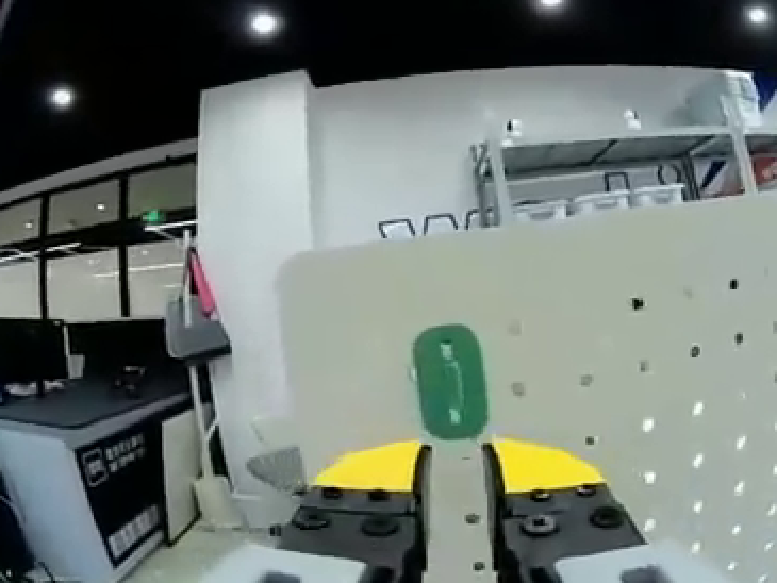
Is the green tag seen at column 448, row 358 too wide for the fingers, given they open to 0.012 m? (Y/N)
=> Y.
Imagine sliding the white pegboard seen at column 773, row 369 to where the green tag seen at column 448, row 358 is: how far left/right, up/down and forward/back does it go, by the camera's axes?
=> 0.155 m to the left / 0.018 m up / 0.003 m back.
